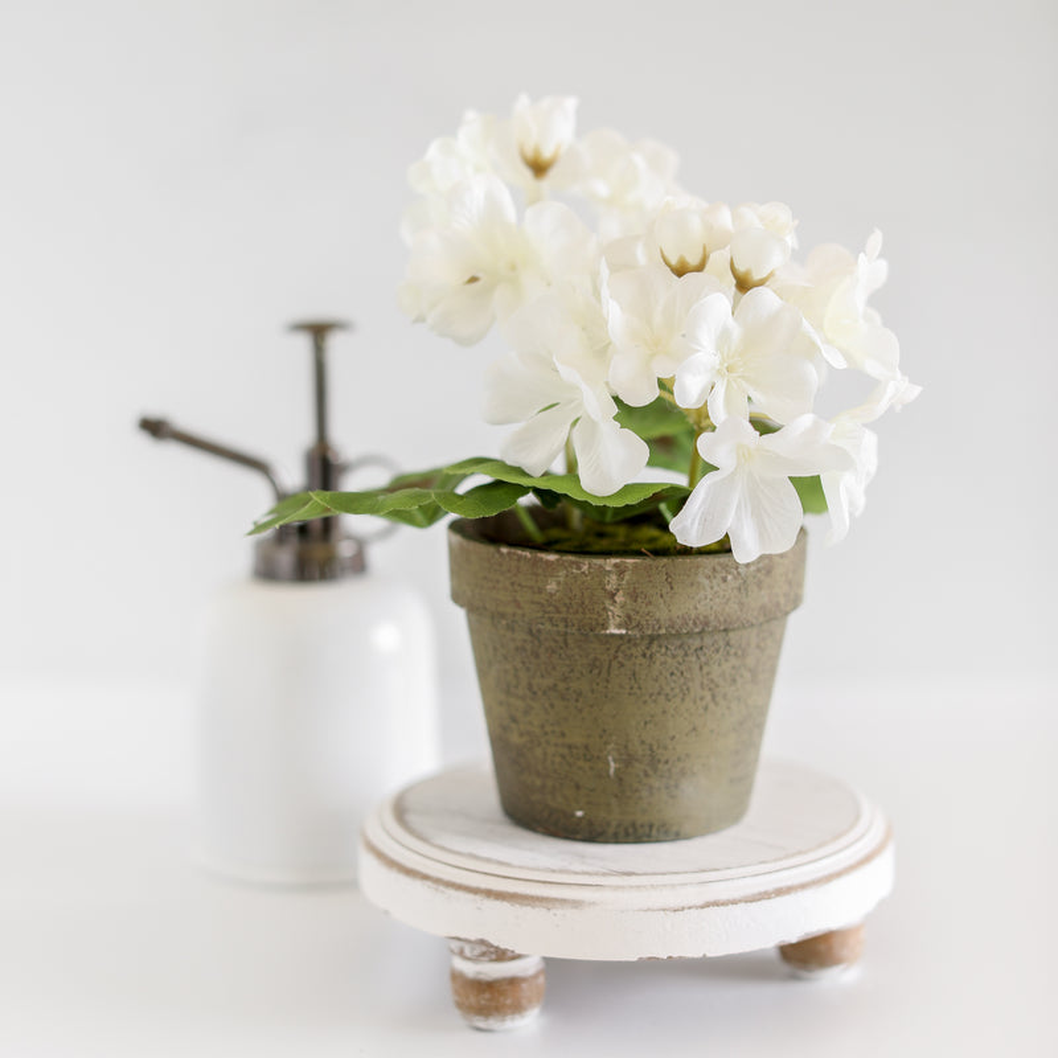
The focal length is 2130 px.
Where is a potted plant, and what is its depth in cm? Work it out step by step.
Position in the image: (612, 404)
Edges: (612, 134), (650, 837)
Apparent span = sqrt((650 - 612)**2 + (837 - 134)**2) = 704 px
Physical span ~ 20.0 cm
Distance = focal length * physical span / apparent span = 2130 * 20.0 / 704 = 60.5 cm
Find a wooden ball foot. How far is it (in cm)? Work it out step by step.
Position in the image: (495, 984)
Edges: (452, 960), (538, 1009)
Apparent span = sqrt((538 - 452)**2 + (1009 - 960)**2) = 99 px
Physical span ~ 2.8 cm
Distance = focal length * physical span / apparent span = 2130 * 2.8 / 99 = 60.2 cm
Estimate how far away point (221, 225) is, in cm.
97.7
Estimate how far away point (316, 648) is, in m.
0.734
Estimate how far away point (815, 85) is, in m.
0.945
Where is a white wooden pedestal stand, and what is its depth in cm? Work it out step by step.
Position in the image: (626, 885)
Edges: (364, 893), (892, 877)
Apparent span = sqrt((892 - 364)**2 + (893 - 877)**2) = 528 px
Physical span ~ 15.1 cm
Distance = focal length * physical span / apparent span = 2130 * 15.1 / 528 = 60.9 cm
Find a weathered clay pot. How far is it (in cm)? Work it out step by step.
Position in the image: (623, 681)
Edges: (454, 594), (758, 750)
Apparent span = sqrt((758 - 454)**2 + (750 - 594)**2) = 342 px
Physical span ~ 9.9 cm
Distance = focal length * physical span / apparent span = 2130 * 9.9 / 342 = 61.7 cm
